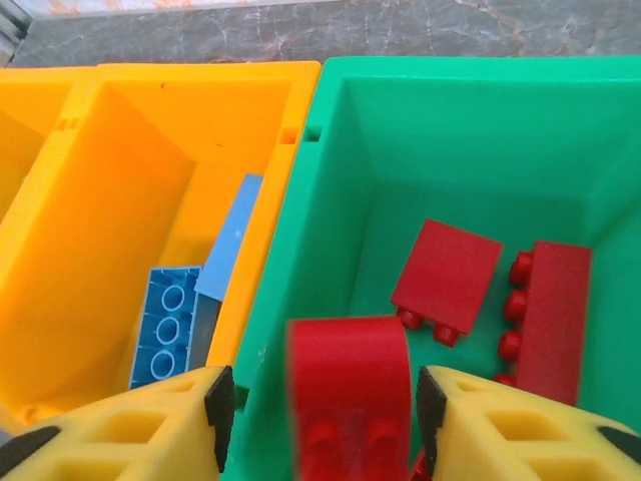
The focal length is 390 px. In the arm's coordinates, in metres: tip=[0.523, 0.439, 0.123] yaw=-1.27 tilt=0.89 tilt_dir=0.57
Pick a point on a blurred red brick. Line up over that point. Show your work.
Blurred red brick: at (351, 386)
Going straight down, the gripper lands at: (326, 384)
Error right in the picture ≈ 0.007 m
Error up in the picture ≈ 0.000 m
Picture right, in the arm's axes = (cos(yaw), sin(yaw)) = (cos(-1.27), sin(-1.27)) = (0.296, -0.955)
Picture up, in the arm's axes = (-sin(yaw), cos(yaw)) = (0.955, 0.296)
Move = error right × picture right + error up × picture up = 0.007 × (0.296, -0.955) + 0.000 × (0.955, 0.296) = (0.002, -0.007) m
New position = tip + move = (0.523, 0.439) + (0.002, -0.007) = (0.525, 0.432) m
Distance to move = √(0.002² + (-0.007)²) = 0.007 m
Lined up before moving (within 0.02 m)? 0.007 < 0.02, so yes
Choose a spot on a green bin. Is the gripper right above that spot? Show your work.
Green bin: at (451, 130)
Going straight down, the gripper lands at: (326, 384)
Error right in the picture ≈ 0.039 m
Error up in the picture ≈ 0.095 m
Picture right, in the arm's axes = (cos(yaw), sin(yaw)) = (cos(-1.27), sin(-1.27)) = (0.296, -0.955)
Picture up, in the arm's axes = (-sin(yaw), cos(yaw)) = (0.955, 0.296)
Move = error right × picture right + error up × picture up = 0.039 × (0.296, -0.955) + 0.095 × (0.955, 0.296) = (0.102, -0.009) m
New position = tip + move = (0.523, 0.439) + (0.102, -0.009) = (0.625, 0.430) m
Distance to move = √(0.102² + (-0.009)²) = 0.102 m
Lined up (within 0.02 m)? 0.102 ≥ 0.02, so no
